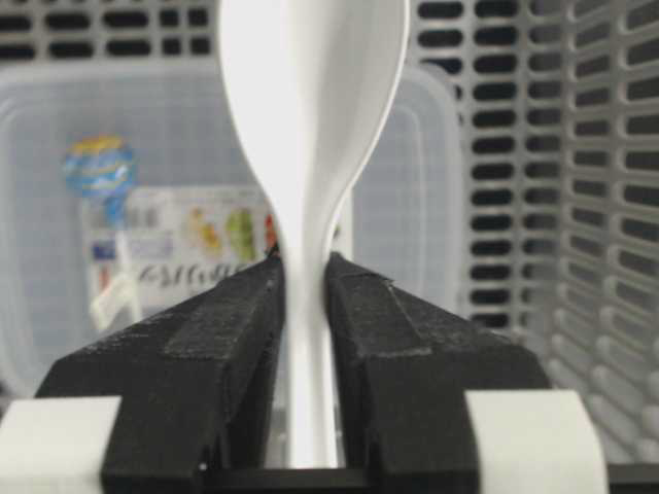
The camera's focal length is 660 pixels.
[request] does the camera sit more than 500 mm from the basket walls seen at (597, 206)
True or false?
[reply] false
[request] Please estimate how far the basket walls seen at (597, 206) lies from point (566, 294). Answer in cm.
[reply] around 5.9 cm
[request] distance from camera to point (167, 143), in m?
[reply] around 0.275 m
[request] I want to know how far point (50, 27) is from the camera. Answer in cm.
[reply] around 32.6 cm
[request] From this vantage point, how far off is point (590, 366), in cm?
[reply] around 33.6 cm
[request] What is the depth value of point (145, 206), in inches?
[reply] around 11.0 in
